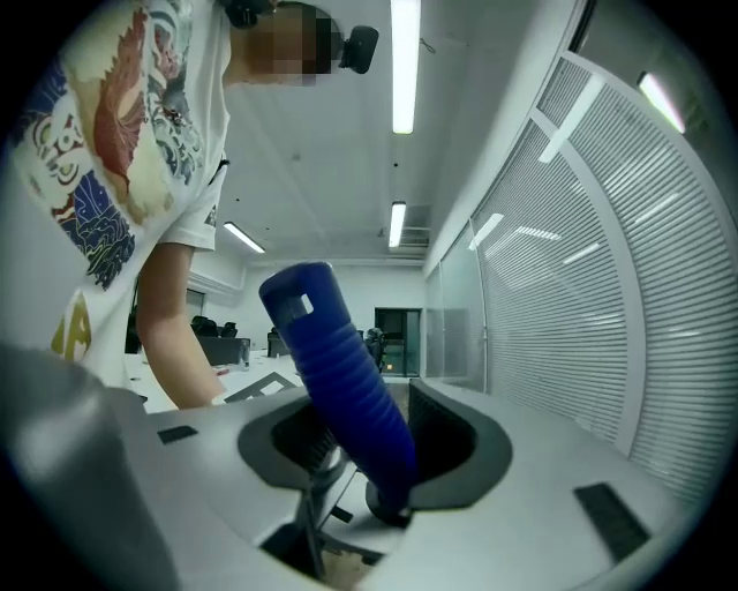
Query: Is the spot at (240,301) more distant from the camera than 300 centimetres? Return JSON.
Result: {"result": true}
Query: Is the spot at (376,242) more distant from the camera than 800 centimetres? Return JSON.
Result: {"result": false}
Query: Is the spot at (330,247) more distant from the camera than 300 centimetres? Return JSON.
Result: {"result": true}
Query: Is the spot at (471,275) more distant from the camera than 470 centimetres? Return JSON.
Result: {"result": false}
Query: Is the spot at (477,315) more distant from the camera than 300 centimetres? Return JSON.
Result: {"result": false}
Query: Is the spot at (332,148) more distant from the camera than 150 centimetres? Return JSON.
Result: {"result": true}
